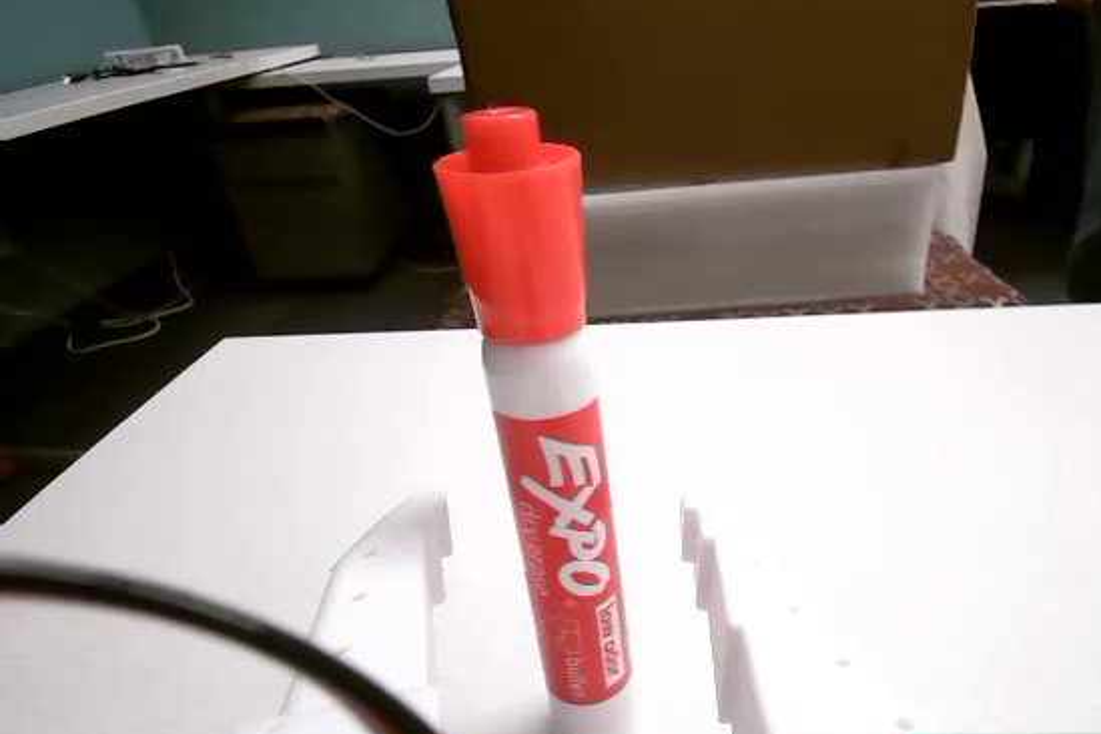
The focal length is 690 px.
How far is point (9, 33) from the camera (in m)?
1.929
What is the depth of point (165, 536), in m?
0.201
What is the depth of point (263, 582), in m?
0.184
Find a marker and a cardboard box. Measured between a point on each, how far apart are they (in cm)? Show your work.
Marker: pixel (514, 185), depth ≈ 7.6 cm
Cardboard box: pixel (688, 55), depth ≈ 53.9 cm
Offset across the image ≈ 26.2 cm
Depth offset = 53.9 − 7.6 = 46.3 cm
Straight-line distance = √(offset across the image² + depth offset²) = √(26.2² + 46.3²) = 53.2 cm
